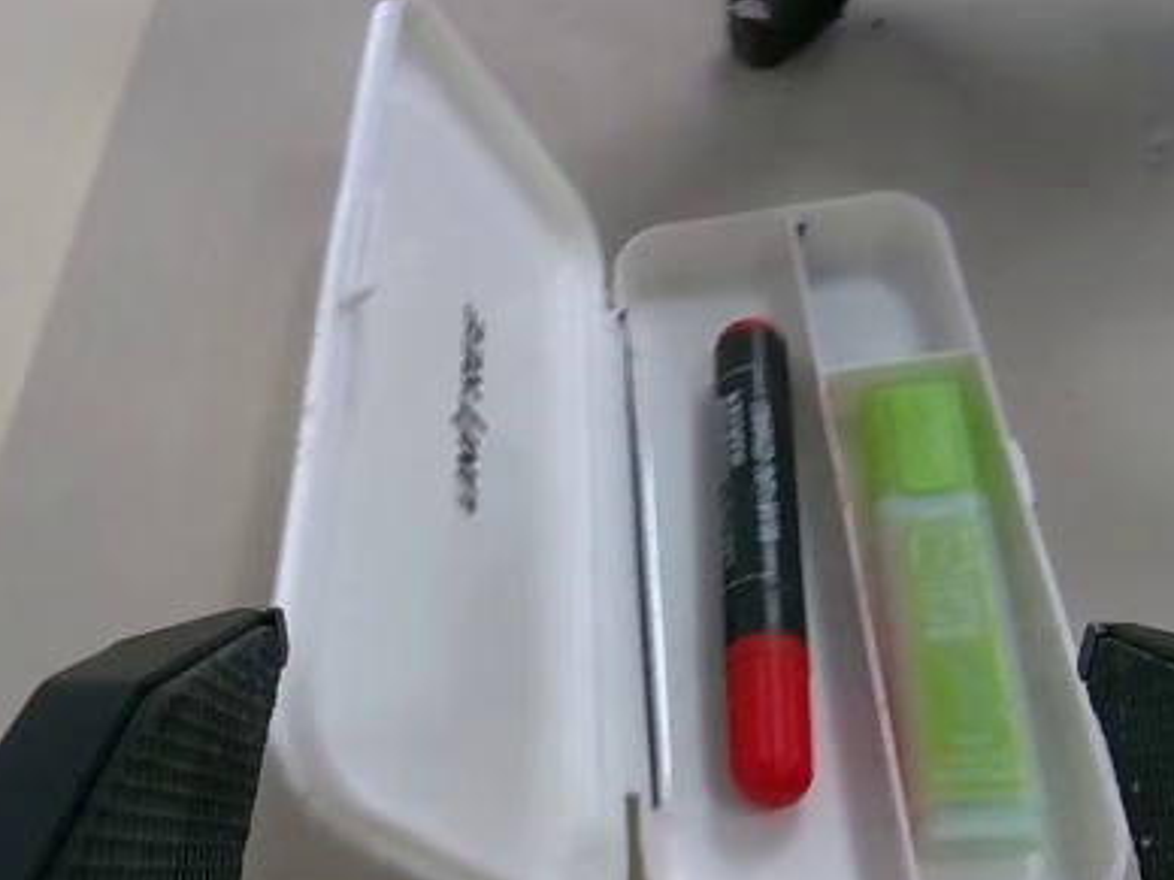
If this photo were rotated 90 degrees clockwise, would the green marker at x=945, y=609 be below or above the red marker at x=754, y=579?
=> below
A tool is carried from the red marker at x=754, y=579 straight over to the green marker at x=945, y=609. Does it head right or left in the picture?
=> right
